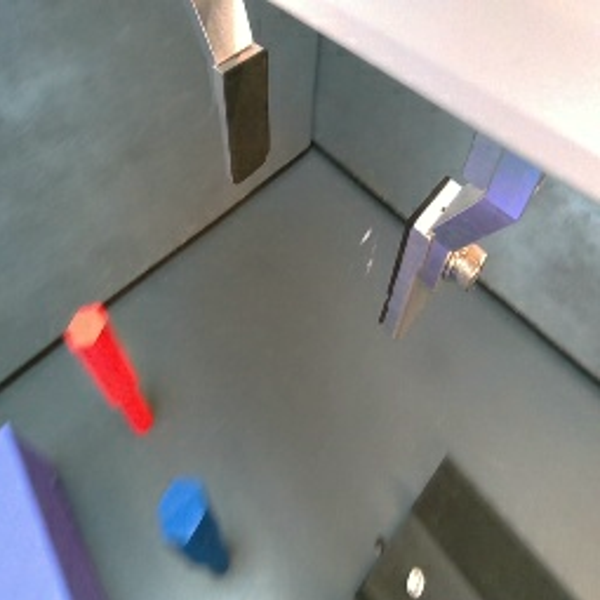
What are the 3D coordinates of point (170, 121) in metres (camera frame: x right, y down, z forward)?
(-0.126, -0.131, 0.355)

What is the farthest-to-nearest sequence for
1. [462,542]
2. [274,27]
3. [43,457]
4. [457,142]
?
[274,27]
[457,142]
[43,457]
[462,542]

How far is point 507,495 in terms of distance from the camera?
26.5 cm

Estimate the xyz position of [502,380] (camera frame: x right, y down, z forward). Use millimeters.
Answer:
(169, 50, 308)

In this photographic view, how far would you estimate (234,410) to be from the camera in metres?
0.292

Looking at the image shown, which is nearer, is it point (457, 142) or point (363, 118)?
point (457, 142)

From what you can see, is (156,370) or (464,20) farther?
(156,370)

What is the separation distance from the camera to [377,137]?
0.398m

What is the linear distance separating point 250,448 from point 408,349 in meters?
0.148

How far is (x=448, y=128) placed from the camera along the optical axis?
1.155ft

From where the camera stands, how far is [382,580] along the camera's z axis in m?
0.234

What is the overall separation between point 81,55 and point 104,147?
0.059 m

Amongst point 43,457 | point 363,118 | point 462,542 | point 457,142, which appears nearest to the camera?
point 462,542

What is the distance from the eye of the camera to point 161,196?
35.3 cm

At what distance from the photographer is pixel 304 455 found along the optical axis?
0.277 m

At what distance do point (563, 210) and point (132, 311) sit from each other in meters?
0.379

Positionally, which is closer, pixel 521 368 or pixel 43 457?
pixel 43 457

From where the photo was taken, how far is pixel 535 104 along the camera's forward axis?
6.2cm

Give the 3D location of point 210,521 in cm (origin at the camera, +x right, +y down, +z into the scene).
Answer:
(-4.3, 8.1, 17.7)

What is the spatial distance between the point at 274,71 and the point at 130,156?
16.1 cm

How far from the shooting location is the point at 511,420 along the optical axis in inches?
11.48

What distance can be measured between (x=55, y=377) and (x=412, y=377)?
300mm

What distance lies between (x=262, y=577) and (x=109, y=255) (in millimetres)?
243
